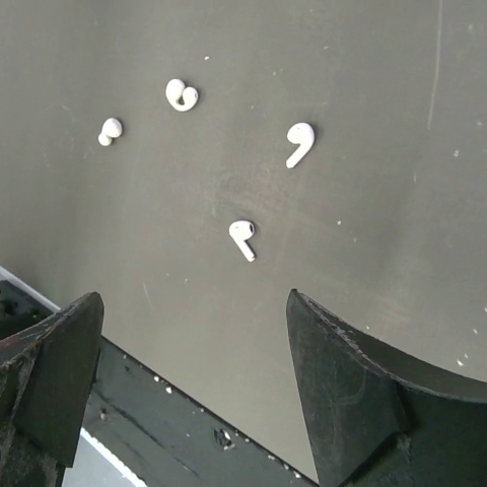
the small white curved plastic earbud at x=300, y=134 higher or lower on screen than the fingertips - higher
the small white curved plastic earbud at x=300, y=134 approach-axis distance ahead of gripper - 151 millimeters
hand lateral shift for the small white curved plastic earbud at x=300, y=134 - 69 millimeters to the right
